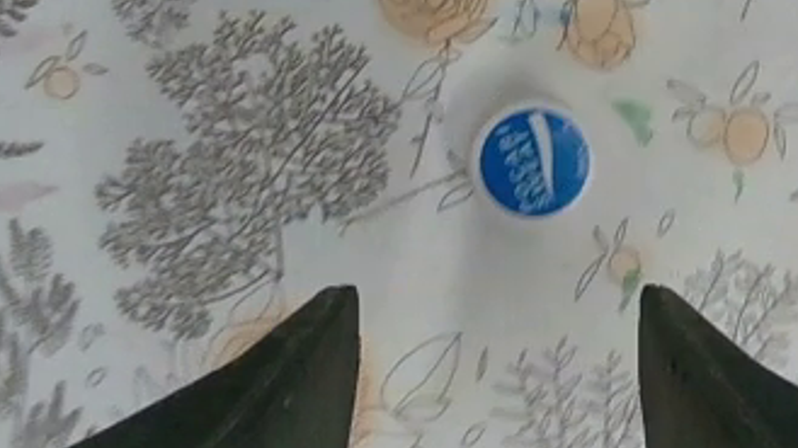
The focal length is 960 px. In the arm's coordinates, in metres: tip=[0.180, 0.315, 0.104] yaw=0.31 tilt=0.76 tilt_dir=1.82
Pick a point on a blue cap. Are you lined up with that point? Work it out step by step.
Blue cap: pixel (534, 151)
Where the gripper would land, going straight down: (482, 228)
Error right in the picture ≈ 0.011 m
Error up in the picture ≈ 0.019 m
Picture right, in the arm's axes = (cos(yaw), sin(yaw)) = (cos(0.31), sin(0.31)) = (0.952, 0.305)
Picture up, in the arm's axes = (-sin(yaw), cos(yaw)) = (-0.305, 0.952)
Move = error right × picture right + error up × picture up = 0.011 × (0.952, 0.305) + 0.019 × (-0.305, 0.952) = (0.005, 0.021) m
New position = tip + move = (0.180, 0.315) + (0.005, 0.021) = (0.185, 0.336) m
Length of the move = √(0.005² + 0.021²) = 0.022 m
Lined up (within 0.02 m)? 0.022 ≥ 0.02, so no
